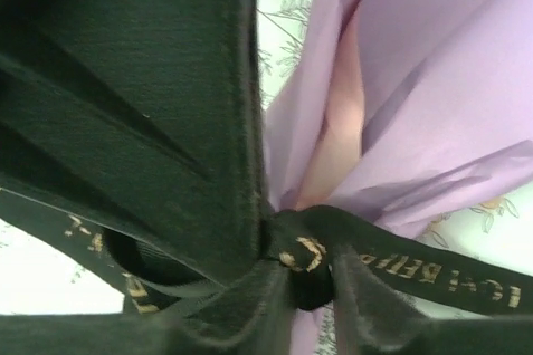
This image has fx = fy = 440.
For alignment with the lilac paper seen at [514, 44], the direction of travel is right.
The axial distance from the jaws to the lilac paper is 5.9 cm.
